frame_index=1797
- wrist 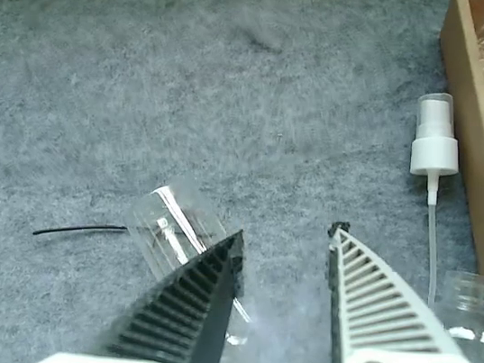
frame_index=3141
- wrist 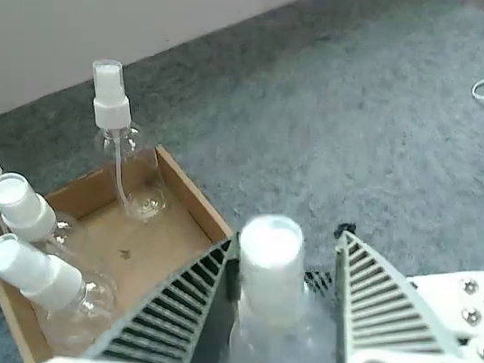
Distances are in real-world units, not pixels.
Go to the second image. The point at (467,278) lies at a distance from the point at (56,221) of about 21.1 centimeters.
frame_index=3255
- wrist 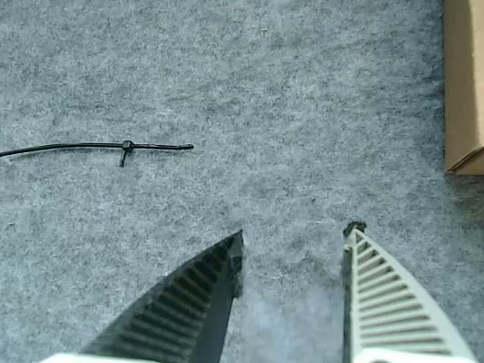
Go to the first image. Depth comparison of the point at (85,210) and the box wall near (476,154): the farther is the point at (85,210).
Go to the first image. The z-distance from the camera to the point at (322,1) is 26.1 centimeters.
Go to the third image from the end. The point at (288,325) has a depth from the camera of 20.9 centimeters.
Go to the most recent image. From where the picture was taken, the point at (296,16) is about 20.3 centimeters away.
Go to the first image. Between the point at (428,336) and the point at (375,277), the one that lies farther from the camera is the point at (375,277).
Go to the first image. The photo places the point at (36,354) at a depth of 23.1 centimeters.
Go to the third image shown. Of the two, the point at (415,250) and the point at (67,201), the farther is the point at (67,201).
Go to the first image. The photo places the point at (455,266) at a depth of 20.2 centimeters.
